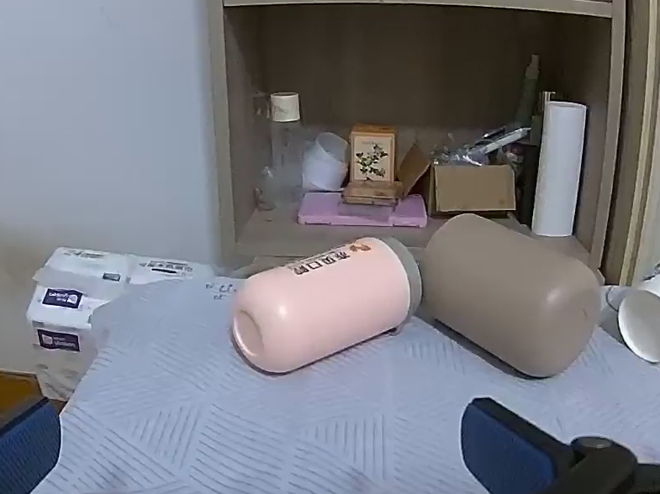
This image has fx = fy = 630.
Input: If the arm must approach the pink cup from the side without crossing over the white paper roll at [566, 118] in the image, should it come from the right or left?
Output: Left
Input: From which side of the photo should a sideways-moving cover start so that the pink cup stays visible longer than the white paper roll, right or left?
Output: Right
Input: To make the white paper roll as far from the camera as the pink cup, which way would the white paper roll need to move, away from the camera or toward the camera?
Output: Toward the camera
Input: After spinning the image a full circle, would the pale grey patterned cloth at [197, 459] lie right or left of centre?
Output: Left
Input: Which way must the camera pan, right or left, for the pale grey patterned cloth at [197, 459] to arrive at the middle of the frame?
Output: Left
Input: If a level laser beam moves downward across the image from its top, which of the white paper roll or the pink cup does it cross first?
Output: The white paper roll
